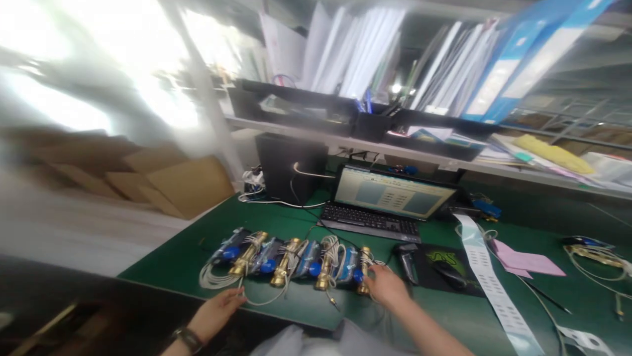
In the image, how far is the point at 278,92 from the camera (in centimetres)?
44.0

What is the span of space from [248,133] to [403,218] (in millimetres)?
777

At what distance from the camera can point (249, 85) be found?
0.446 meters

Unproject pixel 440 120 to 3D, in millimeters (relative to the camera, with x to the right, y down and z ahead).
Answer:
(348, -216, 389)

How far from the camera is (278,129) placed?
0.524 metres

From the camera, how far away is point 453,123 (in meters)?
0.379

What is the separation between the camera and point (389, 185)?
0.557 m

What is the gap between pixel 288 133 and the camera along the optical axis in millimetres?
518

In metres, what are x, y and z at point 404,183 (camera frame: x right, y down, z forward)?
(0.319, 0.025, 0.525)

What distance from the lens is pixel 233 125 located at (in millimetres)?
574

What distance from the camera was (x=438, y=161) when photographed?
41.8cm

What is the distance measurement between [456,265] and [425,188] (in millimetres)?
420

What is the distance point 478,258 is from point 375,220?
17.41 inches

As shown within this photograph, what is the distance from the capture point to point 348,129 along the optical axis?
43.0 centimetres

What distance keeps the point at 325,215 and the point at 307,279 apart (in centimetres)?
28.7

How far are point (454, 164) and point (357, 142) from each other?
12.07 inches

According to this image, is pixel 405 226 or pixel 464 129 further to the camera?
pixel 405 226

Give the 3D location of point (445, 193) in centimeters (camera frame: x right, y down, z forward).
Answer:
(46.1, 7.2, 49.4)

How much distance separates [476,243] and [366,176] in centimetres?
61.4
